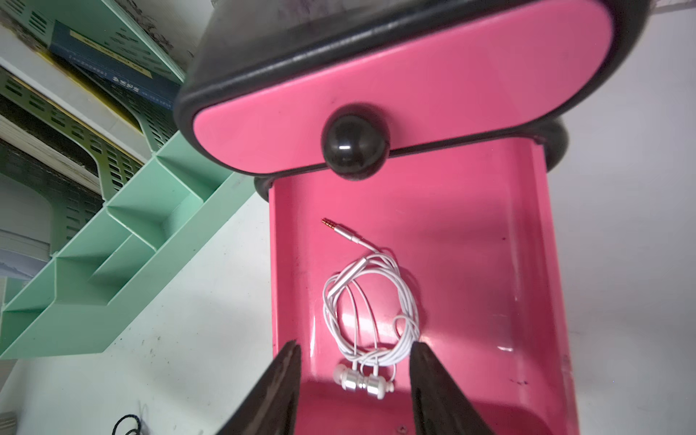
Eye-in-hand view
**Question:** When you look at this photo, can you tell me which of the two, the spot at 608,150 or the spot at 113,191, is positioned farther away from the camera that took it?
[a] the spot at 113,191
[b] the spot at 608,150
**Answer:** a

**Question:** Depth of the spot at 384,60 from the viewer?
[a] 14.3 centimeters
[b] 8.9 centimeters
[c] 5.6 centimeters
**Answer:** b

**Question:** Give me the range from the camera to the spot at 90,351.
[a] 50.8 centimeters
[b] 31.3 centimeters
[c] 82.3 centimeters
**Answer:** b

